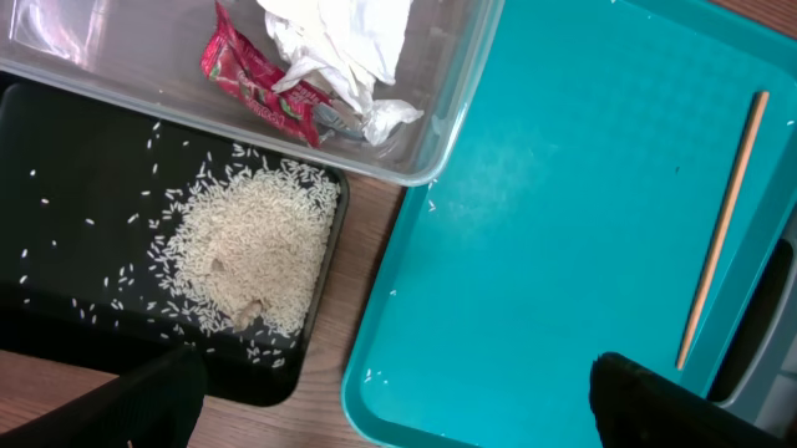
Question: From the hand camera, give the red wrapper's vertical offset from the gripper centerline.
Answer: up 5.1 centimetres

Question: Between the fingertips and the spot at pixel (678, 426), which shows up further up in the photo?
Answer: the fingertips

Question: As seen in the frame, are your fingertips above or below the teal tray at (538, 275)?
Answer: below

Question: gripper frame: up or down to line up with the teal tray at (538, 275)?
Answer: down

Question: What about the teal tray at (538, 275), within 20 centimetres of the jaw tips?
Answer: no

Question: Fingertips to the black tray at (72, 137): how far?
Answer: 32.8 centimetres

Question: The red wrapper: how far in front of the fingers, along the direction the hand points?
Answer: 19.9 centimetres

